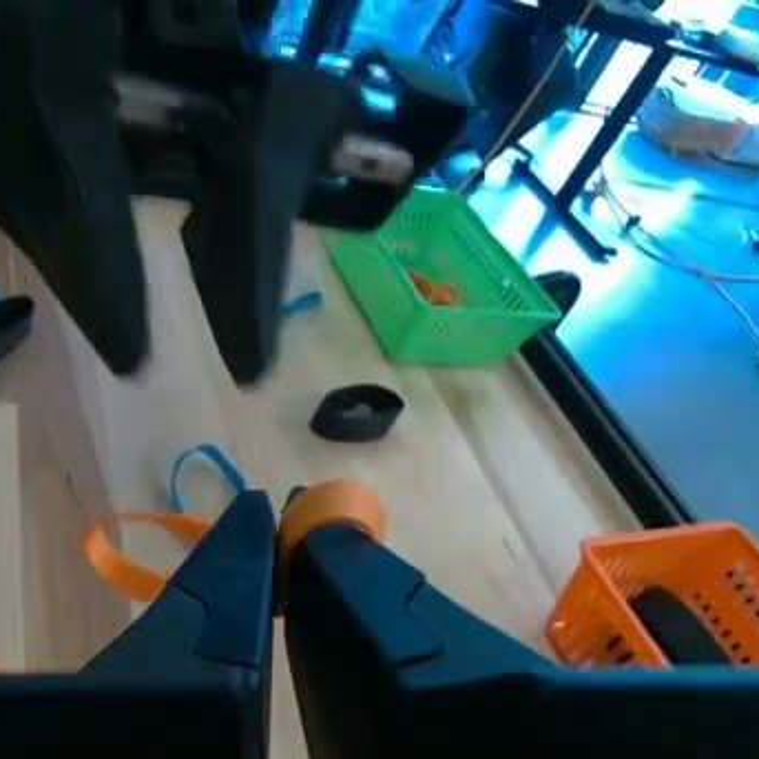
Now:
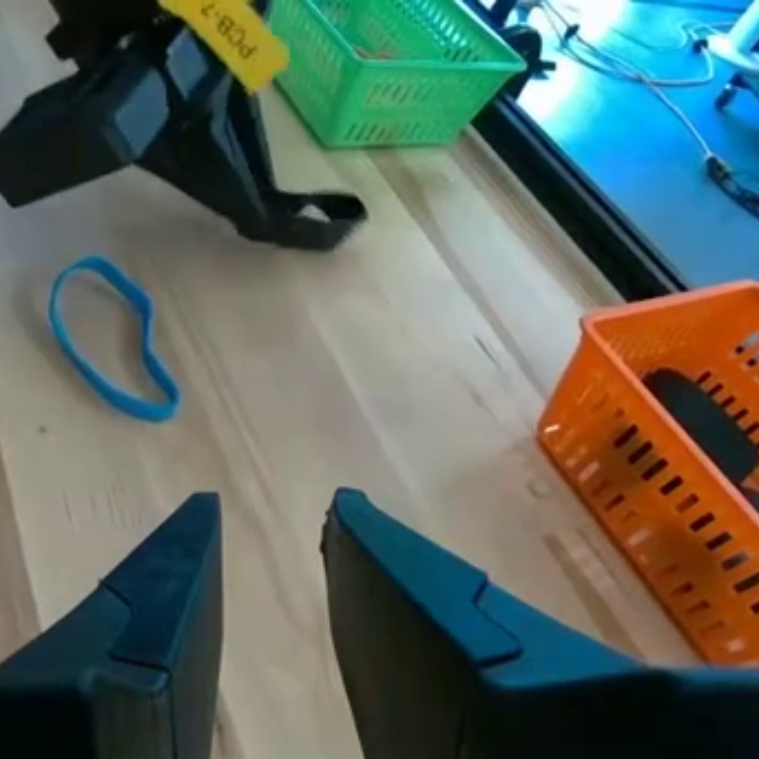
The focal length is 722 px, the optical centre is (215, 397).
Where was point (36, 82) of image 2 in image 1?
[170, 290]
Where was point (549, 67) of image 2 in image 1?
[610, 252]
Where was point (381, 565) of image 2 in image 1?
on the gripper
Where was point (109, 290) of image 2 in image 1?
[217, 472]
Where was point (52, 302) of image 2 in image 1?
[173, 476]
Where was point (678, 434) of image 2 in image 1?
[652, 649]
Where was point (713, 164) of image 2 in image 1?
out of view
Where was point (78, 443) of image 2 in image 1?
hidden
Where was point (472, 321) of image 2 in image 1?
[501, 524]
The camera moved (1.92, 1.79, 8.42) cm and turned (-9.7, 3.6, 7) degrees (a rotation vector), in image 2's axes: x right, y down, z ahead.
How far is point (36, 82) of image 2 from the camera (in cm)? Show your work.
In image 1: (170, 290)
Lens distortion: small
With the camera's turn undone = (170, 290) rotated by (9.7, -3.6, -7) degrees = (100, 169)
Disparity in y = 169 - 82 = 87 px
Pixels from centre = 169 - 397 = -228 px
Depth = (focal length * move down - pixels from centre * move ahead) / disparity = (722 * 1.79 - (-228) * 8.42) / 87 = (1292.38 - (-1919.76)) / 87 = 3212.14 / 87 = 36.9 cm
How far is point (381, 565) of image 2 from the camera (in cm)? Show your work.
In image 1: it moves with the camera, so can't triangulate
Depth ≈ 7.9 cm
